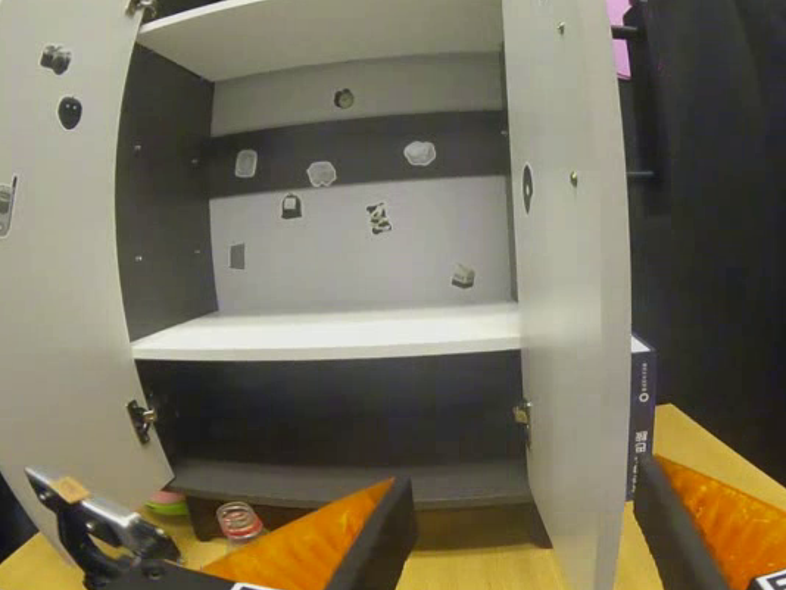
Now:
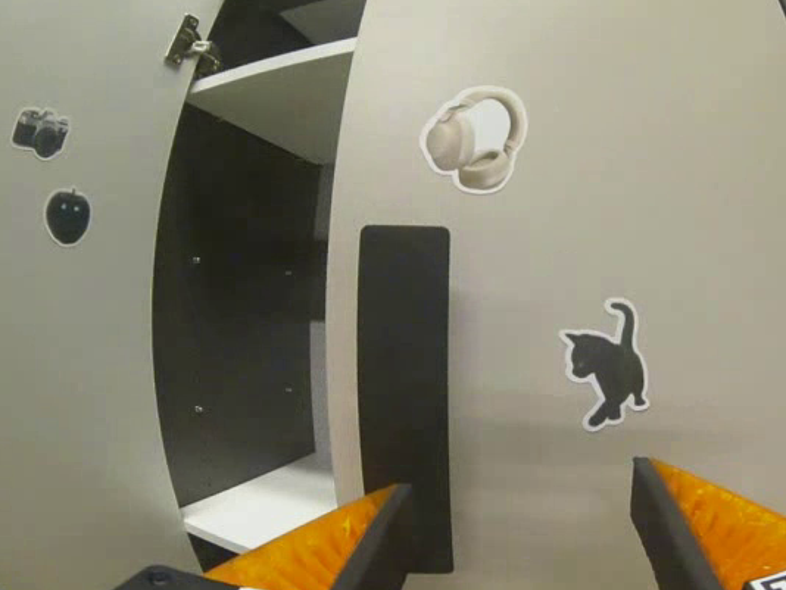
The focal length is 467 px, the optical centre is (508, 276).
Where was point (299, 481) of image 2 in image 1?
[216, 321]
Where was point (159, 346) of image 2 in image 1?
[117, 209]
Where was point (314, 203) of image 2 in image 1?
[211, 110]
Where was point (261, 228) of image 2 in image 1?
[176, 130]
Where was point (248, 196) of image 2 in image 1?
[168, 106]
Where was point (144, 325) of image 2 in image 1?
[110, 192]
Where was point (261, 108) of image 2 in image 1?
[185, 40]
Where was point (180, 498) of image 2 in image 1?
[129, 332]
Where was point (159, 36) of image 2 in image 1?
out of view
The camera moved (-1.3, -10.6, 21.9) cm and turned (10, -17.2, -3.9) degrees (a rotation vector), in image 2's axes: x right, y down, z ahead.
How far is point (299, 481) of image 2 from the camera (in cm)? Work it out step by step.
Same point in image 1: (216, 321)
Lens distortion: too large to triangulate
Depth by eye: about 46.4 cm
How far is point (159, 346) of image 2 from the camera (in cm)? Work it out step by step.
Same point in image 1: (117, 209)
Lens distortion: too large to triangulate
Depth by eye: about 33.0 cm
